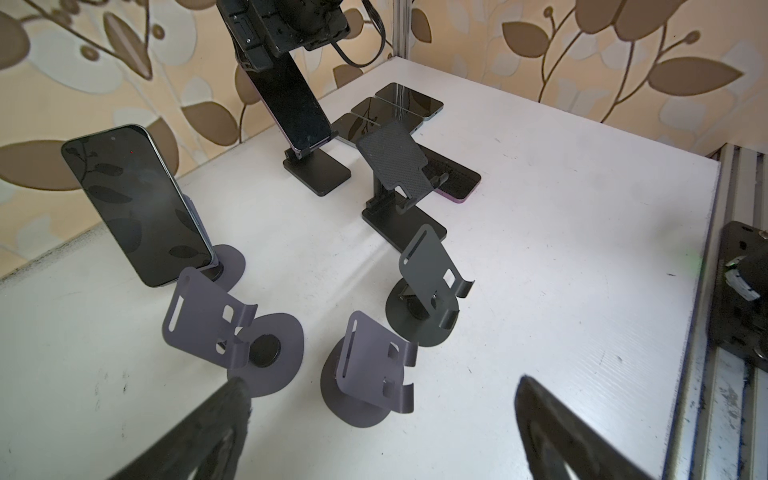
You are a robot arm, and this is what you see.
- Toward the grey stand at pixel 225,274: must the phone stand at pixel 364,391 shift left or right in the frame?
- Left
- Going by the picture alone, is the black stand at pixel 318,171 up or down from the grey stand at pixel 225,274? One word.
- Up
- gripper close to the black stand at pixel 318,171: should it move right or left to back off?
- Right
